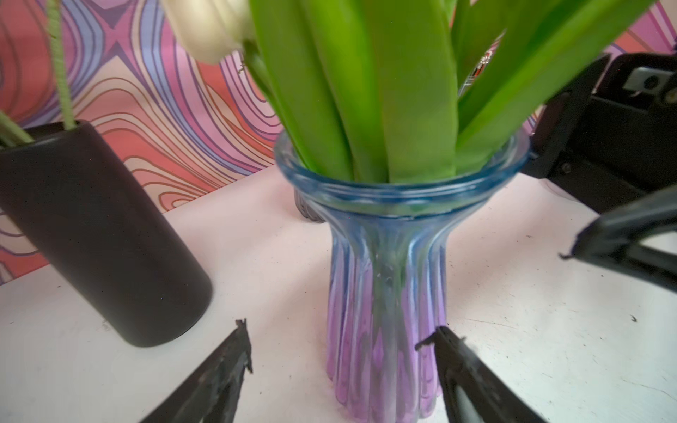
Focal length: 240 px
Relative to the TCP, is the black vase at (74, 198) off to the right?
no
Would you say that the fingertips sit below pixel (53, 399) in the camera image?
no
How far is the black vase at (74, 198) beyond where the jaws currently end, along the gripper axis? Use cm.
9.9 centimeters
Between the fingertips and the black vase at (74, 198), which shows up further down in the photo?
the fingertips
